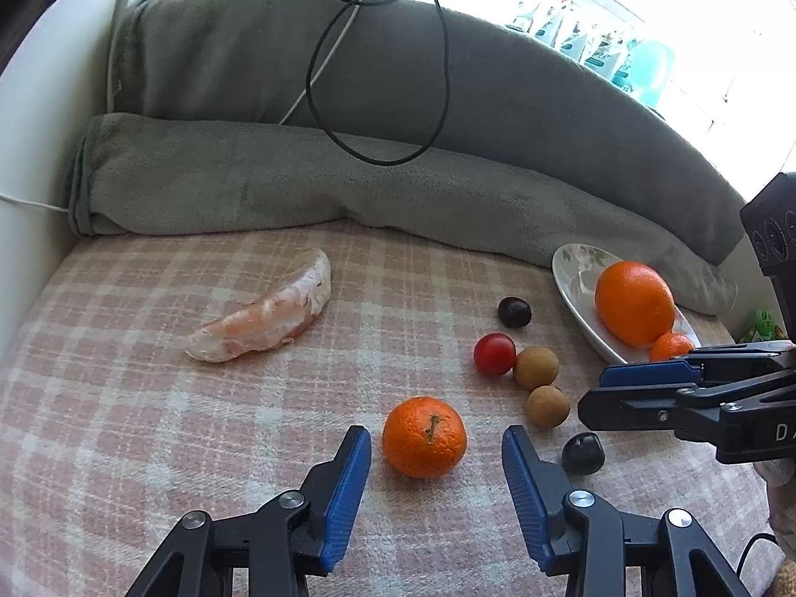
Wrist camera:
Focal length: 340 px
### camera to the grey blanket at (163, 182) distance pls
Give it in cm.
18.0

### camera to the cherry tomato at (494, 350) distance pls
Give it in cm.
19.5

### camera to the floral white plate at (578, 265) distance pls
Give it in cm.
29.4

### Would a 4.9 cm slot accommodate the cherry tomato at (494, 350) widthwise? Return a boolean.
true

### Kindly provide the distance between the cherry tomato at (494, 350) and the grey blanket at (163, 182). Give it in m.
0.277

